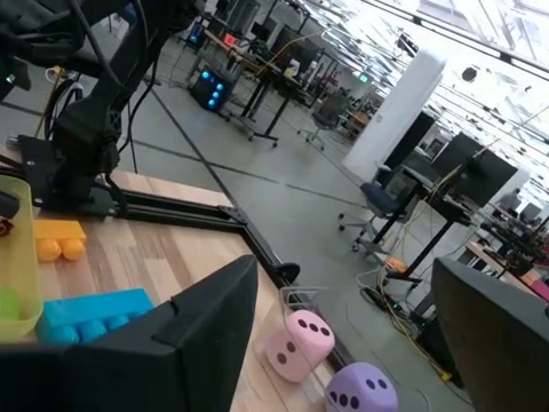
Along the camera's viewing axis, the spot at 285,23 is 17 feet out.
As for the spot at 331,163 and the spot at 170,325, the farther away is the spot at 331,163.
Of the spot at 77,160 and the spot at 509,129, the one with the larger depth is the spot at 509,129.
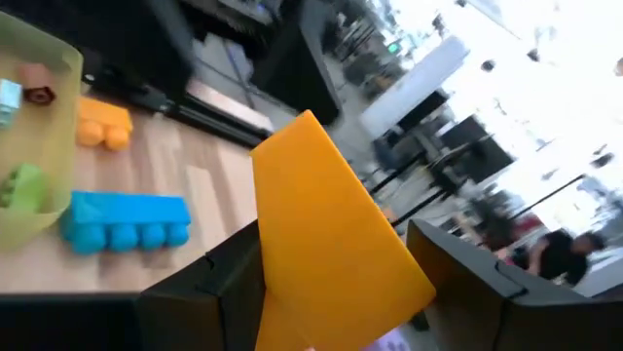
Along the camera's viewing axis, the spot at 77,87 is 1 foot out.
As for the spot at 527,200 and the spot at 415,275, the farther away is the spot at 527,200.
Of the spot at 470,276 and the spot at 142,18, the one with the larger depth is the spot at 142,18.
